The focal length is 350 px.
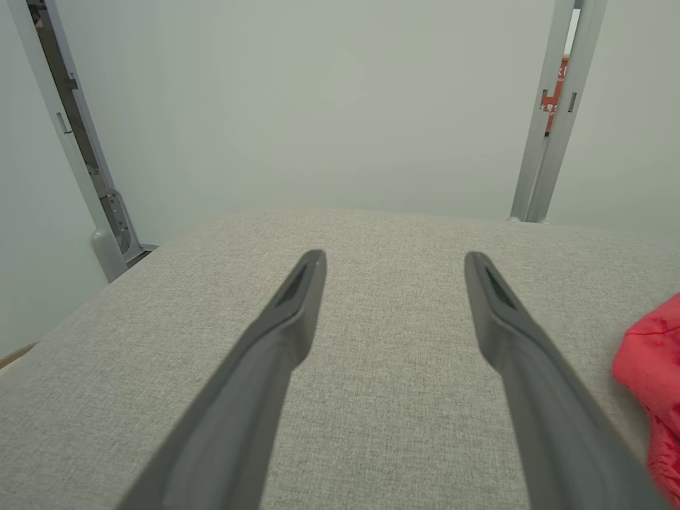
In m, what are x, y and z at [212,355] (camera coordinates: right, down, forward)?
(-0.093, 0.074, 0.269)

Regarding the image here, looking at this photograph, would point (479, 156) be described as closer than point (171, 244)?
No

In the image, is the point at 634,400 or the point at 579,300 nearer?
the point at 634,400

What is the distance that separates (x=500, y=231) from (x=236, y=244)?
1.025 ft

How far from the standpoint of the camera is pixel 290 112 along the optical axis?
709 mm

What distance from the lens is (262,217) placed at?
0.471 m

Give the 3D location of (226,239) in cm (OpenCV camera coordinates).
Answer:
(-13.3, -2.0, 42.7)

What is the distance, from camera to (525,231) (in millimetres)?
399

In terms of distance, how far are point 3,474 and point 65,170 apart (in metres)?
0.566

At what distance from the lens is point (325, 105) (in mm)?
686

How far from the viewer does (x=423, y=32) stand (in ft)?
1.900

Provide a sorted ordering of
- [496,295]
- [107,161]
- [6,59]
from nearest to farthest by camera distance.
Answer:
[496,295] < [6,59] < [107,161]

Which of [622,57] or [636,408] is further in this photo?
[622,57]

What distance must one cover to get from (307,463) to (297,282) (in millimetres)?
150

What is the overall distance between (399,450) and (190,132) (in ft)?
2.583

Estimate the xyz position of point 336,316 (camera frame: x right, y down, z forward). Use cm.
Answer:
(-0.2, 5.0, 28.7)

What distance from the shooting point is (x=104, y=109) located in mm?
803

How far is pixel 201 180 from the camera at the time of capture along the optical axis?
0.847 metres

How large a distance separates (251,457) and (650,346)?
0.849 feet

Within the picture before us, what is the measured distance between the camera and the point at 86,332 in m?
0.311

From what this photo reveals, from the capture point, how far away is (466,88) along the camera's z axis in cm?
60.7

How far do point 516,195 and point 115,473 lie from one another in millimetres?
738

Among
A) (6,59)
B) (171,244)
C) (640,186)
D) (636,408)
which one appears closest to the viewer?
(636,408)
